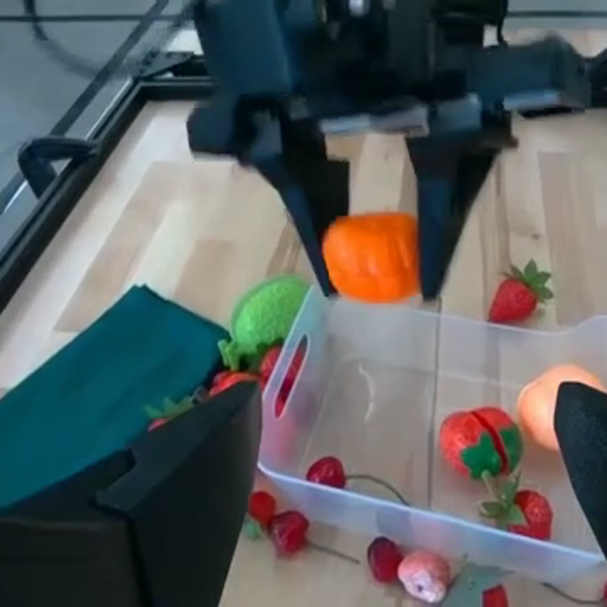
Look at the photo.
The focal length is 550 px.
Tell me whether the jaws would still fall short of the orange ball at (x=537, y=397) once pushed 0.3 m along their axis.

no

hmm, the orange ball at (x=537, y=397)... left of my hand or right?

It's right for the orange ball at (x=537, y=397).

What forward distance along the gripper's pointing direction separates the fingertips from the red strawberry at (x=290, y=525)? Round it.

About 15 cm.

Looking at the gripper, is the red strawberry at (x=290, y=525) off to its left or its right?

Going by the photo, left.

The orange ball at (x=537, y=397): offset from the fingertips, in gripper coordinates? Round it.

It's 9 cm right, 11 cm down and 19 cm forward in the gripper's frame.

